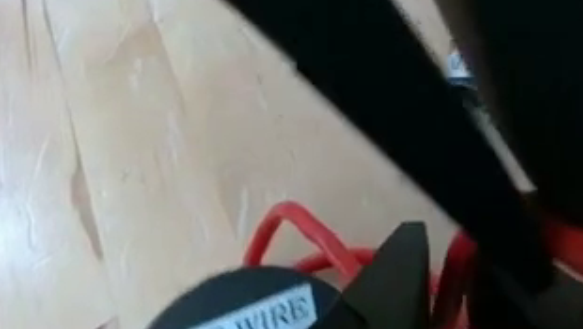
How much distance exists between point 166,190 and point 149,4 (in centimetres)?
8.6

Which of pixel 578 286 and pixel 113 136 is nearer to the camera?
pixel 578 286

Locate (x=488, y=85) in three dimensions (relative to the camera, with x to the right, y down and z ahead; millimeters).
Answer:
(20, -8, 59)

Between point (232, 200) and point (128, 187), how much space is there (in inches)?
1.66

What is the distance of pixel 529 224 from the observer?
0.196 ft

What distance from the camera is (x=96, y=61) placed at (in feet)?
0.816

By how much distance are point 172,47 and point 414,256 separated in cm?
16.5

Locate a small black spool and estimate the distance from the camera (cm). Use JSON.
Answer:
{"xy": [228, 326], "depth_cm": 11.5}

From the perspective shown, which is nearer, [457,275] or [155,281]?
[457,275]

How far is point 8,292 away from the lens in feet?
0.714

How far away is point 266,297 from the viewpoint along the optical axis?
0.377ft

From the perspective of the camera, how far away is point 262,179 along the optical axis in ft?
0.613

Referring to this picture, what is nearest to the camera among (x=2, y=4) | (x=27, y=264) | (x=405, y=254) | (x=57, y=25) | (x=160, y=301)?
(x=405, y=254)

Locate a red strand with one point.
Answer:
(446, 309)

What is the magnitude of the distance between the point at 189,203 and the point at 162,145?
27 millimetres

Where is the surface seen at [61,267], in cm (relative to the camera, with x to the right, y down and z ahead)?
(-7.3, 3.3, 21.1)

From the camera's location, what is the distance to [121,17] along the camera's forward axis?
25.3 centimetres

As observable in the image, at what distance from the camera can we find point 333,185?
17.4 centimetres

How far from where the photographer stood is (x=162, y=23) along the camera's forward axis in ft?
0.787
